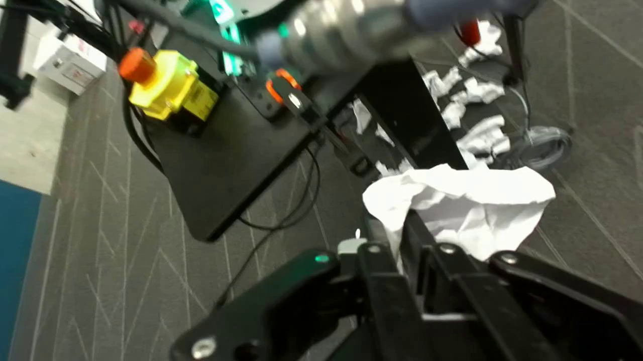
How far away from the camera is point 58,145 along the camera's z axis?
92.51 inches

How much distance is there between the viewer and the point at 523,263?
117 millimetres

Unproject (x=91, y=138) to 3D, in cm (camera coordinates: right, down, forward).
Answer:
(-141.6, -27.4, 226.1)

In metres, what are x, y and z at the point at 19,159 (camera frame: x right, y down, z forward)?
(-1.711, -0.133, 2.084)

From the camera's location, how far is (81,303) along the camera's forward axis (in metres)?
1.68

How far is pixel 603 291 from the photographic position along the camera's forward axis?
0.10 meters

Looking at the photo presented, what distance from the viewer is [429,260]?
128mm

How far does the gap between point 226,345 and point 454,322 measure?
2.24 inches

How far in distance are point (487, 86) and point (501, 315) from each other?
107.3 centimetres

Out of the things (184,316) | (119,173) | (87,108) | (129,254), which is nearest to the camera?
(184,316)

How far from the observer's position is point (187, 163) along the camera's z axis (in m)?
0.46

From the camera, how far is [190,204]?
416 millimetres

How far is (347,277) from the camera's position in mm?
120

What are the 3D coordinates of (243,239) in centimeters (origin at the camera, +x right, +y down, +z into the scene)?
(-28.2, 20.5, 131.5)

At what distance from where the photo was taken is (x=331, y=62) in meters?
0.31

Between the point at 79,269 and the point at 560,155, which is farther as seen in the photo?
the point at 79,269

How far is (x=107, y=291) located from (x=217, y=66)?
1.52m

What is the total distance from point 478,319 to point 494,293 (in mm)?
11

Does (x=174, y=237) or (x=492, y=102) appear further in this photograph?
(x=174, y=237)

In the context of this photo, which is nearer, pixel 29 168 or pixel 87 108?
pixel 29 168

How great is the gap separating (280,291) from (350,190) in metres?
1.06

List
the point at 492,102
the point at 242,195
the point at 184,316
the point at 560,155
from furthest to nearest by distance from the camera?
the point at 184,316 → the point at 492,102 → the point at 560,155 → the point at 242,195

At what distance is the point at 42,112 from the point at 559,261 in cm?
283.8
